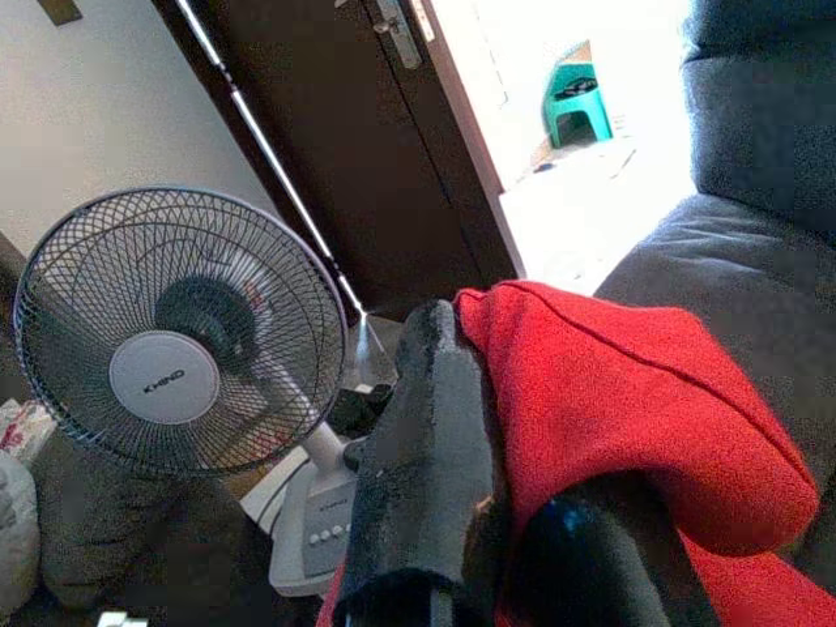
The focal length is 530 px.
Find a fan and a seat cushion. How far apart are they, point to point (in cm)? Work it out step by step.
Fan: pixel (180, 323), depth ≈ 56.3 cm
Seat cushion: pixel (721, 260), depth ≈ 60.4 cm
Gap across the image ≈ 61.0 cm
Depth gap = 60.4 - 56.3 = 4.1 cm
Straight-line distance = √(gap across the image² + depth gap²) = √(61.0² + 4.1²) = 61.1 cm
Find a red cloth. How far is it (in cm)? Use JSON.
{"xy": [608, 388], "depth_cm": 6.0}
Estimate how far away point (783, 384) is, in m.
0.482
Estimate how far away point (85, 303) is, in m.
0.524
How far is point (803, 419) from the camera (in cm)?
46.7
